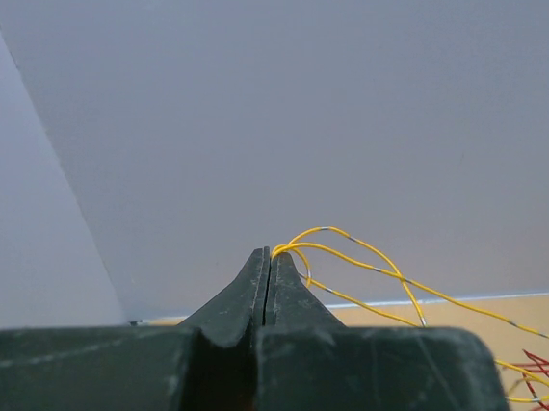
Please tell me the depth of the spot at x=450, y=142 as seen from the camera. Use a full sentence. The estimated depth of the spot at x=450, y=142 from the camera is 58.7 cm.
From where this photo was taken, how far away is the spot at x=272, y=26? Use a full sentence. In camera coordinates, the spot at x=272, y=26 has a depth of 50.0 cm.
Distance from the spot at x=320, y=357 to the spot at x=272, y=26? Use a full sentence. The direct distance between the spot at x=272, y=26 and the spot at x=320, y=357 works out to 53.0 cm.
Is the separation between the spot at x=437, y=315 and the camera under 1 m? yep
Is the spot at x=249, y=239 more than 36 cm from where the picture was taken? yep
